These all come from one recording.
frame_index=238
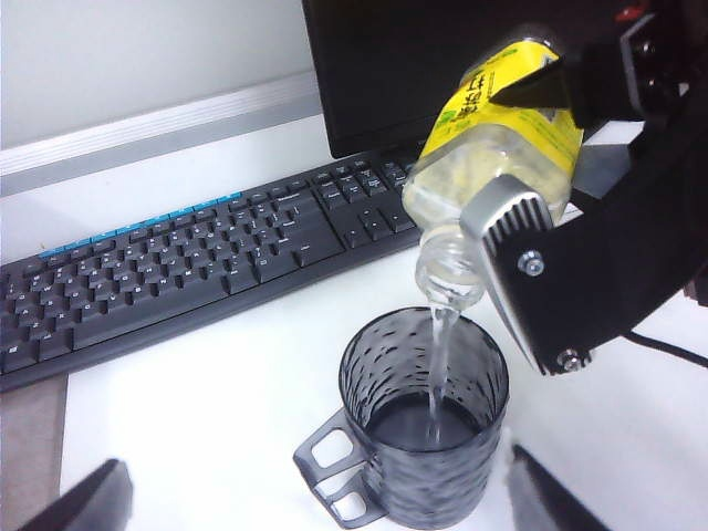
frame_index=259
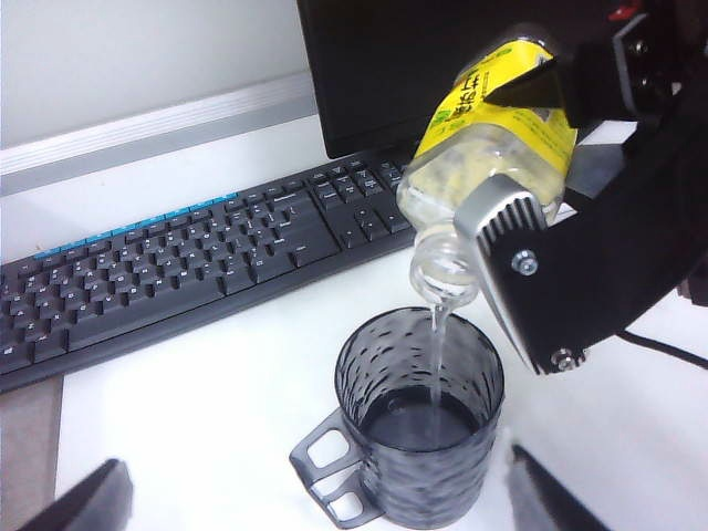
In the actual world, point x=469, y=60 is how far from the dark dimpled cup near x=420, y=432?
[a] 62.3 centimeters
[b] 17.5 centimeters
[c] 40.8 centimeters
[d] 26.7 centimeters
[d]
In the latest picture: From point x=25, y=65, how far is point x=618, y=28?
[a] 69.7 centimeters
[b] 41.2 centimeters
[b]
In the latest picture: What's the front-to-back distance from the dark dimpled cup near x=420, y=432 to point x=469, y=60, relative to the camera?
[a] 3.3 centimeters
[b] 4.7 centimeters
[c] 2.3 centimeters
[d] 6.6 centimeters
[d]
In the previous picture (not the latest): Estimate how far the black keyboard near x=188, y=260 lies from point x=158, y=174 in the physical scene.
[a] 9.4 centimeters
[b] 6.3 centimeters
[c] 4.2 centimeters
[a]
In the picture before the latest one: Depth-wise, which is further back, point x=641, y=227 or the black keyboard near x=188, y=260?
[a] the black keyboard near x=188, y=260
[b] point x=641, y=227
[a]
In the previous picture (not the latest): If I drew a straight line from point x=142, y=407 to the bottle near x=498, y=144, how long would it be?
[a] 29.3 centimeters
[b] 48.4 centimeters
[a]
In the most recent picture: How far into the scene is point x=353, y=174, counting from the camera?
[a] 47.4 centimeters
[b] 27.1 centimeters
[a]
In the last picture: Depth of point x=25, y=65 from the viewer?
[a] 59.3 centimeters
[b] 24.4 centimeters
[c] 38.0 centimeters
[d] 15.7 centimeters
[c]
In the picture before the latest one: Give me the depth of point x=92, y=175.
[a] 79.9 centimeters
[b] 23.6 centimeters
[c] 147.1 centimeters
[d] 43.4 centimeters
[d]
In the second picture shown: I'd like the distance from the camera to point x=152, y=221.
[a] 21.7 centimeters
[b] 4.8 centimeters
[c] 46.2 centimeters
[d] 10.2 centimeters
[c]
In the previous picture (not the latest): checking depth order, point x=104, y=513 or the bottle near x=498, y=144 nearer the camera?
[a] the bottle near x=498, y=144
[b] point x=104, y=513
[b]
